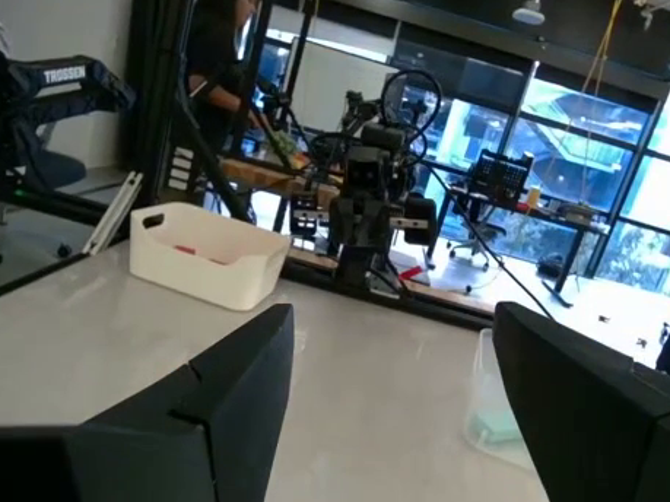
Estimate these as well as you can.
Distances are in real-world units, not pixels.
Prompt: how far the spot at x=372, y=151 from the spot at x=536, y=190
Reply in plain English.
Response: distance from the spot at x=372, y=151 to the spot at x=536, y=190 is roughly 377 centimetres

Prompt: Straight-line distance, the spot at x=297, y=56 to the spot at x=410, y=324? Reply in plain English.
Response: The segment joining the spot at x=297, y=56 and the spot at x=410, y=324 has a length of 304 centimetres.

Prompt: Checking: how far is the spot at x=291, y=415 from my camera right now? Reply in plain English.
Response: Judging by eye, the spot at x=291, y=415 is 44 centimetres from the camera.

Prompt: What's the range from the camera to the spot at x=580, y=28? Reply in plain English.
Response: The scene depth at the spot at x=580, y=28 is 399 centimetres.

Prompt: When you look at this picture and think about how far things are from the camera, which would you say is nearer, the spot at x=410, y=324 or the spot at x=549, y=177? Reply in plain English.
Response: Out of the spot at x=410, y=324 and the spot at x=549, y=177, closest to the camera is the spot at x=410, y=324.

